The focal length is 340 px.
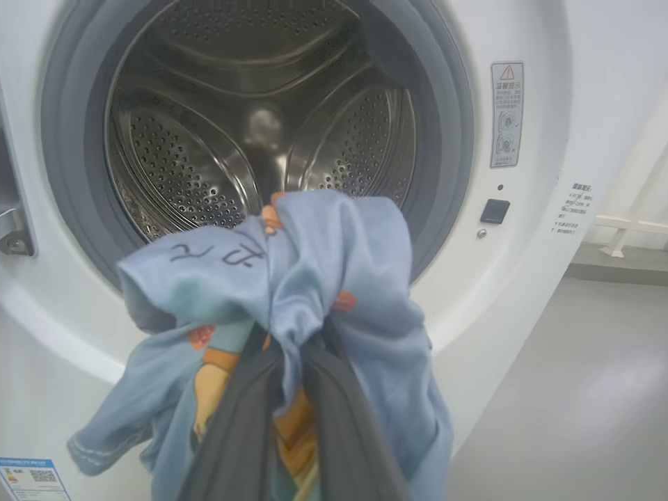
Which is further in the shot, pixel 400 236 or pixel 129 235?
pixel 129 235

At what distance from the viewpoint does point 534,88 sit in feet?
0.926

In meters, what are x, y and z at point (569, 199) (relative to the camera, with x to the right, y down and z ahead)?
(0.208, -0.045, 0.317)

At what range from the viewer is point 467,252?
34.4 centimetres

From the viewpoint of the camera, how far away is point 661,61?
275 millimetres

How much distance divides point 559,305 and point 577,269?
13.24 inches

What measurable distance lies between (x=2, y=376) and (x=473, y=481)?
0.687 meters

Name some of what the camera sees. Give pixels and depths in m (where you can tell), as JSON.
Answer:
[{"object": "open steel drum", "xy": [192, 152]}, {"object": "garment", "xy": [289, 293], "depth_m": 0.079}]

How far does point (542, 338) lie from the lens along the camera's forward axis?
102.8cm

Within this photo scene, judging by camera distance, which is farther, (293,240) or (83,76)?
(83,76)

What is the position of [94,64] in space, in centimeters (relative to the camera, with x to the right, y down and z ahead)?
(-15.6, -12.3, 21.0)

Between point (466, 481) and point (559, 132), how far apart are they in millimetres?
568

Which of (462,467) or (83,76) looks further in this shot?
(462,467)

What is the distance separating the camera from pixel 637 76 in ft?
0.910

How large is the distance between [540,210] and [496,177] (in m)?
0.052

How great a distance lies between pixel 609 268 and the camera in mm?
1512

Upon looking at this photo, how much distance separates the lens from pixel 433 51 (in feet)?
0.830

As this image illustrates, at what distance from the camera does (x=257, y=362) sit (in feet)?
0.242
